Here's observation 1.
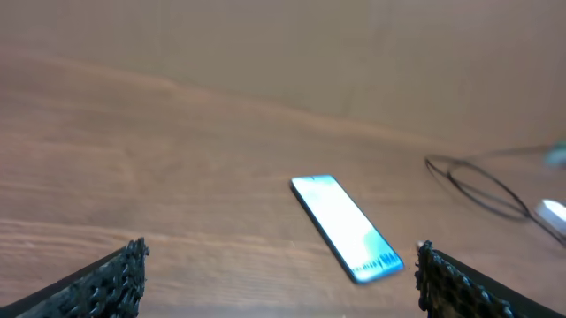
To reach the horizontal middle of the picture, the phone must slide left.
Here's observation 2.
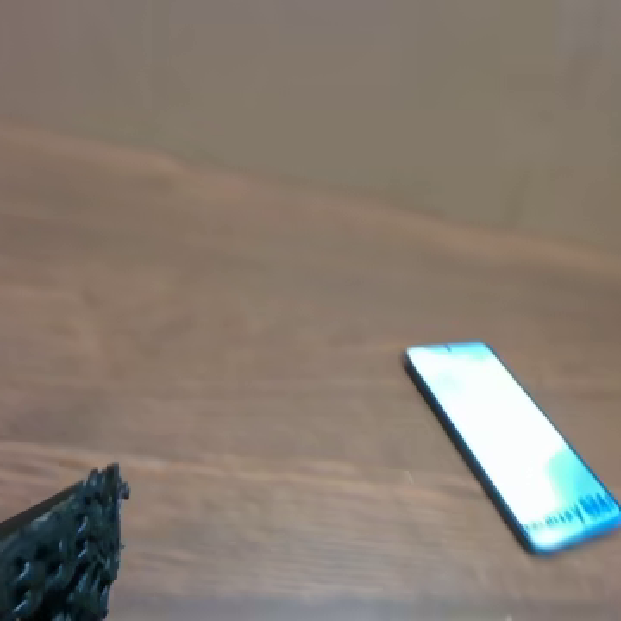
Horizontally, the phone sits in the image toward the right.
